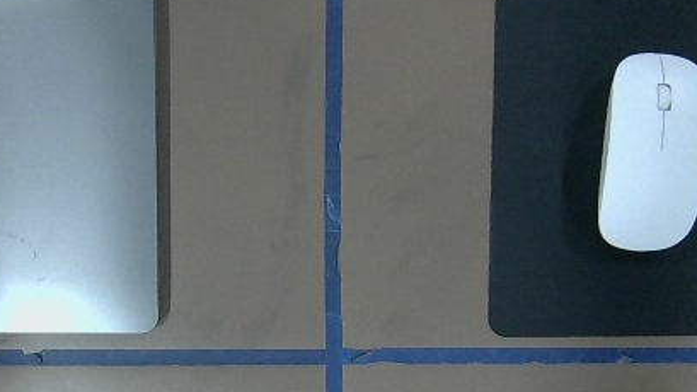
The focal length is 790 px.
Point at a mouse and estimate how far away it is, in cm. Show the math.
Location: (655, 161)
Opposite edges: (647, 250), (663, 53)
Size in pixels = sqrt((663 - 647)^2 + (250 - 53)^2) = 198 px
Actual size ≈ 11.0 cm
Distance from the camera = focal length * actual size / size in pixels = 790 * 11.0 / 198 = 43.9 cm
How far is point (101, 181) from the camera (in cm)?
46.3
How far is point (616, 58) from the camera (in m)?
0.457
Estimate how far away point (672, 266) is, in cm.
46.9
